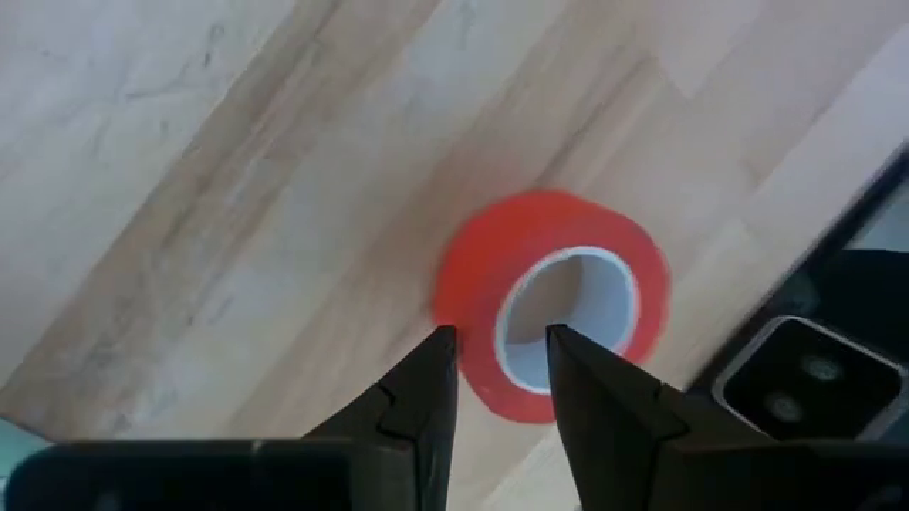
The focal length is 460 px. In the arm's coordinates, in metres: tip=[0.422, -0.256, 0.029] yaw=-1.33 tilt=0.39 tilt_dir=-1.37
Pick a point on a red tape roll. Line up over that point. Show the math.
Red tape roll: at (551, 305)
Spot straight below the gripper: (490, 329)
Error right in the picture ≈ 0.031 m
Error up in the picture ≈ -0.009 m (measured parallel to the ground, though from here the point appears above the landing spot)
Picture right, in the arm's axes = (cos(yaw), sin(yaw)) = (cos(-1.33), sin(-1.33)) = (0.238, -0.971)
Picture up, in the arm's axes = (-sin(yaw), cos(yaw)) = (0.971, 0.238)
Move = error right · picture right + error up · picture up = 0.031 · (0.238, -0.971) + (-0.009) · (0.971, 0.238) = (-0.001, -0.032) m
Goal = tip + move = (0.422, -0.256) + (-0.001, -0.032) = (0.421, -0.288) m
Distance to move = √((-0.001)² + (-0.032)²) = 0.032 m
Already lined up (within 0.02 m)? 0.032 ≥ 0.02, so no
